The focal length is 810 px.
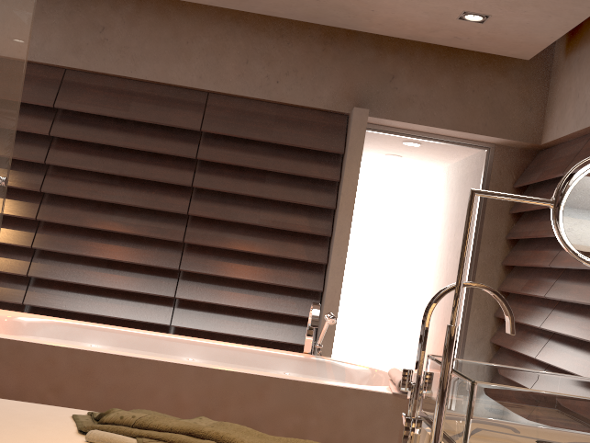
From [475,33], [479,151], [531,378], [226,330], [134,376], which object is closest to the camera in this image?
[531,378]

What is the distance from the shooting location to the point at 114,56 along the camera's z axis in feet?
18.3

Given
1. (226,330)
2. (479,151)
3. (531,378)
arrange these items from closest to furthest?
1. (531,378)
2. (226,330)
3. (479,151)

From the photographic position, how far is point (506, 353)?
568 cm

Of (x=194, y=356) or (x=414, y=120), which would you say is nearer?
(x=194, y=356)

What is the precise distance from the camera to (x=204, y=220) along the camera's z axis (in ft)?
18.3

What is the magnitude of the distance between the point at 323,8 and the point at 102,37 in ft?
5.14

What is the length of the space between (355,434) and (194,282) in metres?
2.64

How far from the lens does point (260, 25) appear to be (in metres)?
5.63

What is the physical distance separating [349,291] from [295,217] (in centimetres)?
73

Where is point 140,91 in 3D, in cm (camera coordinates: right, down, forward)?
(-105, -88, 562)

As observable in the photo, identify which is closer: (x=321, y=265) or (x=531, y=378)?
(x=531, y=378)

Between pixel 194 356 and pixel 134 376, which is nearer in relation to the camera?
pixel 134 376

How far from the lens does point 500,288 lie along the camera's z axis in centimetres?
583

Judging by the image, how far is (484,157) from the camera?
19.5ft

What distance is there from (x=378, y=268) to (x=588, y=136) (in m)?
1.73

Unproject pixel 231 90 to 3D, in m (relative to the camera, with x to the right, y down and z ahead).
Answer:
(-0.43, -0.89, 5.61)

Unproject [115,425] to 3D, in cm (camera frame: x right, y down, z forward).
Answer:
(-30, 34, 136)

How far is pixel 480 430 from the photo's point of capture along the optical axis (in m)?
1.25

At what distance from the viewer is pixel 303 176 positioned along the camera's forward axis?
222 inches

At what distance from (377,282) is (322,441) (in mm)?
2882

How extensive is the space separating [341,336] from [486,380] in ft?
14.1

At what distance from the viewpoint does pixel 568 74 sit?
5.36 metres
